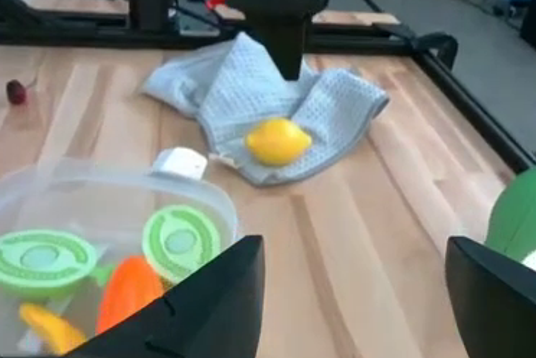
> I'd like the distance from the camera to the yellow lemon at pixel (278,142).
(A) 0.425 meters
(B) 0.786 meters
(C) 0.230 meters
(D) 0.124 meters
A
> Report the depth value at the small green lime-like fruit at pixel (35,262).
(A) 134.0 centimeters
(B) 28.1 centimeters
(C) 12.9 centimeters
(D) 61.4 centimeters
B
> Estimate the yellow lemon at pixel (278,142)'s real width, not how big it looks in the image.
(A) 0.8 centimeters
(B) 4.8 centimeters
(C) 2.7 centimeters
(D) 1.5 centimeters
B
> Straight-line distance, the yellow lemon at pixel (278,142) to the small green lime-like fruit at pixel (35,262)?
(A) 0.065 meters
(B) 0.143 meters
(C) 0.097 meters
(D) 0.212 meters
D
